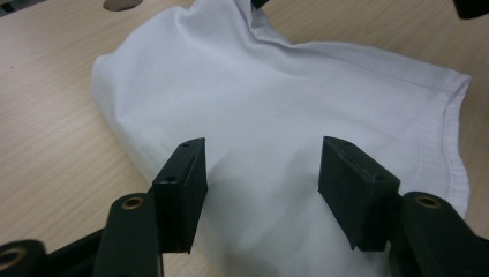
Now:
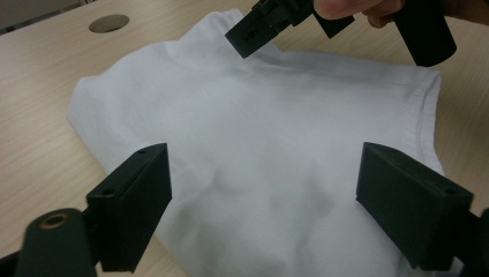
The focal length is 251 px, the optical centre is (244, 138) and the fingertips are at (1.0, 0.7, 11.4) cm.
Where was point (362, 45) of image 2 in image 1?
[380, 29]
